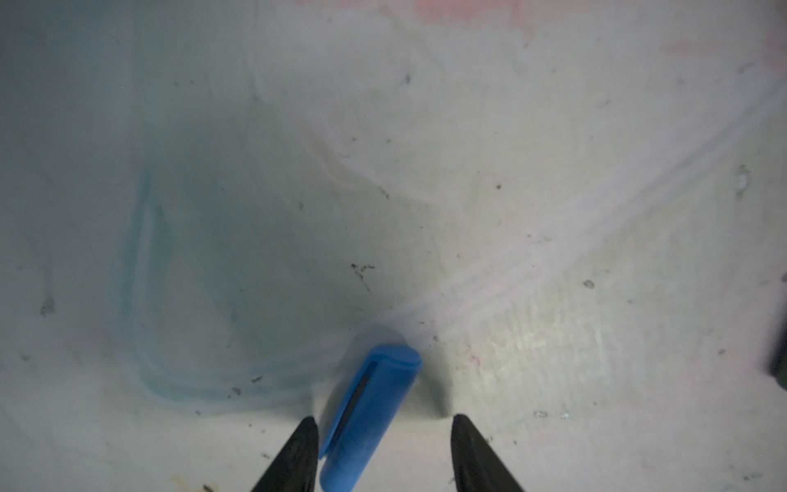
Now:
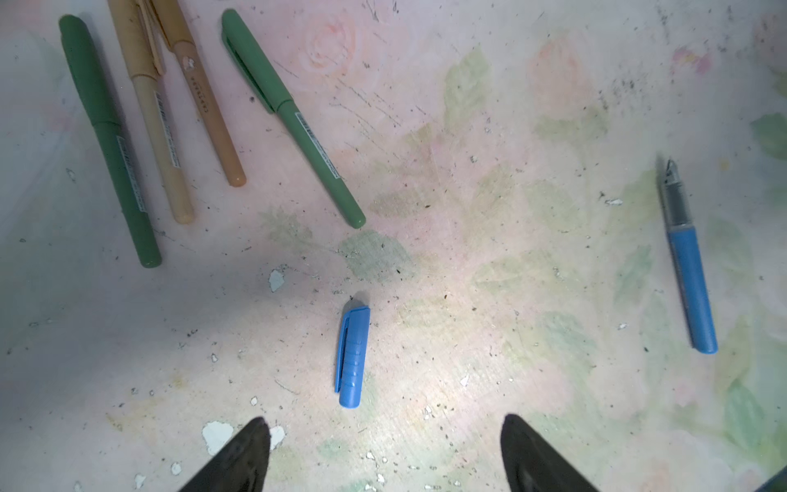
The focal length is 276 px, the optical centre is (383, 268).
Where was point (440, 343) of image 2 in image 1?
out of view
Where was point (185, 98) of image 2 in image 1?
out of view
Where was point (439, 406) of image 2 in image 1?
out of view
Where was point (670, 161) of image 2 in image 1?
out of view
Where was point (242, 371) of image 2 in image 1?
out of view
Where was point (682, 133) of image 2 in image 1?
out of view
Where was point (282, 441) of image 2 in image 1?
out of view
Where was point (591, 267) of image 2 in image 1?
out of view
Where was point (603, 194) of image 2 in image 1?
out of view
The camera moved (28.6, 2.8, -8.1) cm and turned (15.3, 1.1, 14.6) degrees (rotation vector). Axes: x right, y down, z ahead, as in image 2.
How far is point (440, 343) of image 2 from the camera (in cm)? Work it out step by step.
Match in image 1: out of view, so can't triangulate
Estimated depth ≈ 18.2 cm
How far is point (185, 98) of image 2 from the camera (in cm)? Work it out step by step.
Match in image 1: out of view, so can't triangulate
Estimated depth ≈ 17.1 cm
